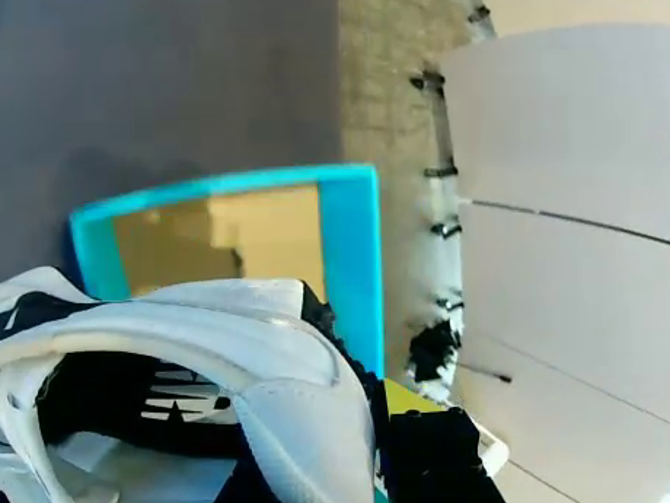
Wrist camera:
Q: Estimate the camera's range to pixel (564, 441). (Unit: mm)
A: 1110mm.
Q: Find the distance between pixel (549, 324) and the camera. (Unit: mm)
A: 1197mm.
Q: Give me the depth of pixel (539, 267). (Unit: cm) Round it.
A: 120cm.
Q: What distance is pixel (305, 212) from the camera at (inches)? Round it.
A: 17in.
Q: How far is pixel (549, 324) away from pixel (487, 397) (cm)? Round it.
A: 78cm.
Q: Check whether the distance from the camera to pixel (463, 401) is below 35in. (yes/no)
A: No.
